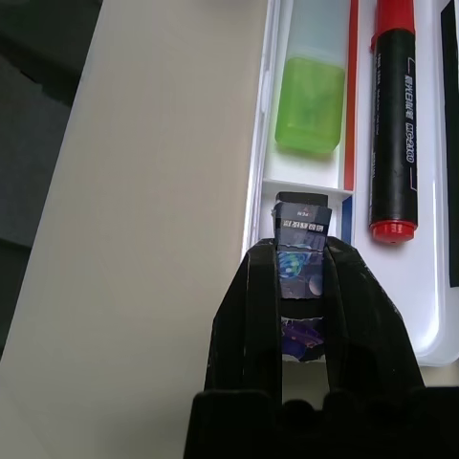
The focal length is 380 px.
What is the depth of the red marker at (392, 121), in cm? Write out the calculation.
Actual size ≈ 1.7 cm
Opposite edges: (373, 121), (415, 121)
Size in pixels = 415 − 373 = 42 px
Depth = focal length × actual size / size in pixels = 380 × 1.7 / 42 = 15.4 cm
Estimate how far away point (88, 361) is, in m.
0.132
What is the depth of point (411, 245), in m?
0.159
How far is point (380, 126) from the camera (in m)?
0.161
